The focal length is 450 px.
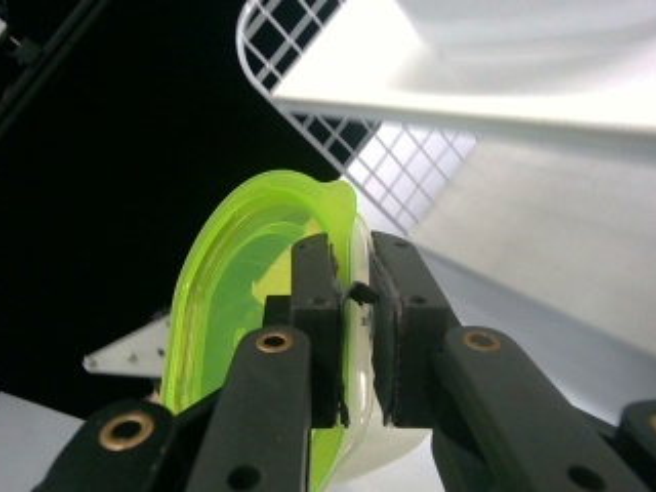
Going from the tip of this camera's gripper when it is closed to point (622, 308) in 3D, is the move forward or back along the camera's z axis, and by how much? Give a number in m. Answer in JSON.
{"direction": "forward", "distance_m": 0.157}

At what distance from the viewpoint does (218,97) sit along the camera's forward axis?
1119 millimetres

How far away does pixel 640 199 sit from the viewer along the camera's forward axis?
29.8cm

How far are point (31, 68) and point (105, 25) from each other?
182mm

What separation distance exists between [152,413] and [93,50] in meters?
1.124

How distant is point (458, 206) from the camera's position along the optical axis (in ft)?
1.325

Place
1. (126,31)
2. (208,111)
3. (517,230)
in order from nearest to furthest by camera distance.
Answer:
(517,230) < (126,31) < (208,111)

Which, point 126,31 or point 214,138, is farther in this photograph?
point 214,138

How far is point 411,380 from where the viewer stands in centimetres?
7.9

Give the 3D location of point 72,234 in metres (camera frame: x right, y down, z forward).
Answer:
(-0.610, -0.027, 1.038)

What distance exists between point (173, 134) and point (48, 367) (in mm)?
671

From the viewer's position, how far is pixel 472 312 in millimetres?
354

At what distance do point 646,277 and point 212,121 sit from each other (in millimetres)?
1042

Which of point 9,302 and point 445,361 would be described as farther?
point 9,302

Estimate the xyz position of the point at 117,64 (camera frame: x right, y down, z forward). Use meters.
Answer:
(-0.478, -0.414, 0.991)

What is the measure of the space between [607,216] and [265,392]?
31.8 cm

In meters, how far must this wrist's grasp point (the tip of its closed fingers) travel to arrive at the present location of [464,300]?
0.276

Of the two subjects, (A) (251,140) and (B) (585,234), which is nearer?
(B) (585,234)

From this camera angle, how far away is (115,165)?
3.426ft

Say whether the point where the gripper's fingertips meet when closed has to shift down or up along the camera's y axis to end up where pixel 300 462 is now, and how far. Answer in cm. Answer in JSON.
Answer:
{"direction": "down", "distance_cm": 1.8}

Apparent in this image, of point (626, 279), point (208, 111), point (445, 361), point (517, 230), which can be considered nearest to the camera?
point (445, 361)

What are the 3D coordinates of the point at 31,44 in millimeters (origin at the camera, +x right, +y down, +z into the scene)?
(-622, -425, 905)

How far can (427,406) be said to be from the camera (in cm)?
7.9

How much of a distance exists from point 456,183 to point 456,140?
0.245ft

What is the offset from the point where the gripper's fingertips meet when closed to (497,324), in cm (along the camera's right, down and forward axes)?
(12.1, 5.2, 22.2)

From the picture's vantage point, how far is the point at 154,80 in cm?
103.8

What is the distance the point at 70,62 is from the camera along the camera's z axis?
946mm
